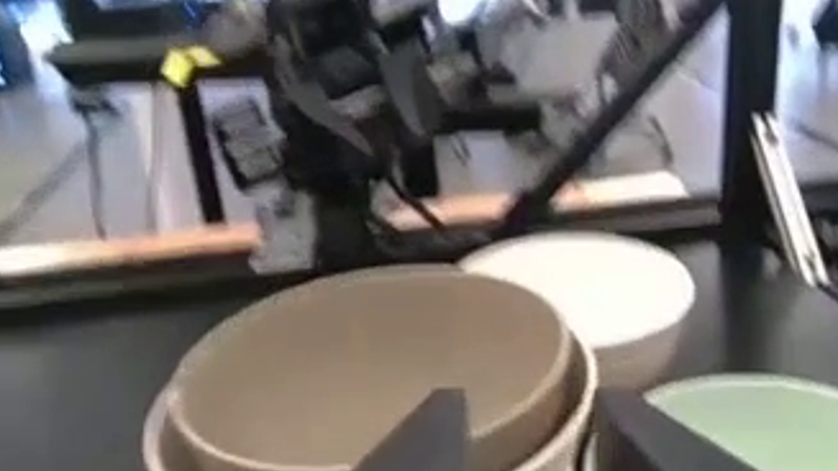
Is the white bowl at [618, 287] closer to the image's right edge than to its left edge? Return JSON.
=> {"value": "yes"}
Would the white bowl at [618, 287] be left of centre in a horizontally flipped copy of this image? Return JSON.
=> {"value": "yes"}
